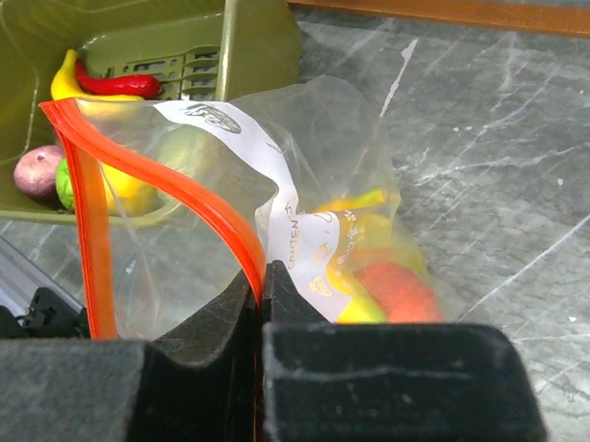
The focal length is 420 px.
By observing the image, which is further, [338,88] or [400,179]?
[338,88]

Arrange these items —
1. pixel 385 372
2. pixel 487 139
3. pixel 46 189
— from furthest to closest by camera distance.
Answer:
pixel 46 189, pixel 487 139, pixel 385 372

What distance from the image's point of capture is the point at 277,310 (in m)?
0.09

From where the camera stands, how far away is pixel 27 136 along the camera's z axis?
51.9 cm

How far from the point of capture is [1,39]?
481 mm

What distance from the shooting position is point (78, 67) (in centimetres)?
53.2

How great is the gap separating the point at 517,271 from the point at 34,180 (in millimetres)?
505

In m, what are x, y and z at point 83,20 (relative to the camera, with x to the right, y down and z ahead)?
(-0.268, -0.254, 0.514)

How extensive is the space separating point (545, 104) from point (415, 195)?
0.13 metres

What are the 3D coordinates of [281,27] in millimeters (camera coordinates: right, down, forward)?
(-12, -171, 367)

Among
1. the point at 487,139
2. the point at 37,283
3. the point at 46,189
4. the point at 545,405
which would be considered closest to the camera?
the point at 545,405

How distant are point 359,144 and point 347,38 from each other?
0.387 feet

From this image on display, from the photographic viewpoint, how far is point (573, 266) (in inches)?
13.13

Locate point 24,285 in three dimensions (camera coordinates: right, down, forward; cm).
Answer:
(-38.6, 9.2, 58.2)

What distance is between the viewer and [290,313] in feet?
0.30

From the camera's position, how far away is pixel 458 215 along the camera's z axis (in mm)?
371

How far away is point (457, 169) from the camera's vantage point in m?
0.38

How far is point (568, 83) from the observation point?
348 millimetres

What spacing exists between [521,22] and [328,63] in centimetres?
17.6

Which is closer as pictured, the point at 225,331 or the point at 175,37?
the point at 225,331

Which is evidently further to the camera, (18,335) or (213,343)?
(18,335)

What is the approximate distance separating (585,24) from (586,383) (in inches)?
10.89

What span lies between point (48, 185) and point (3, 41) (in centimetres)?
18.7
